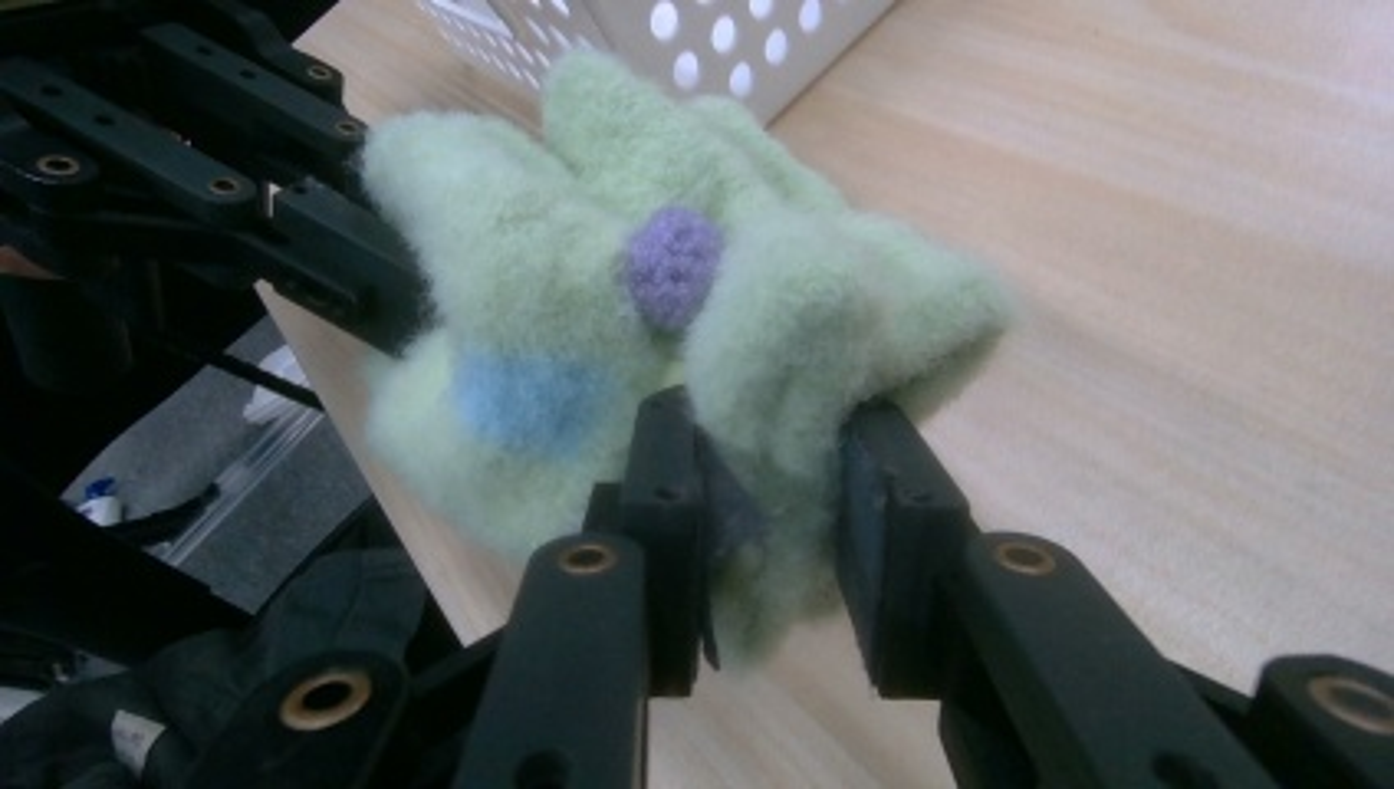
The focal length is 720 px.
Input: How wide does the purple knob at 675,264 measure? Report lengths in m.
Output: 0.012 m
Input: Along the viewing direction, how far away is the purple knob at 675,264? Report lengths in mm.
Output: Maybe 93 mm.
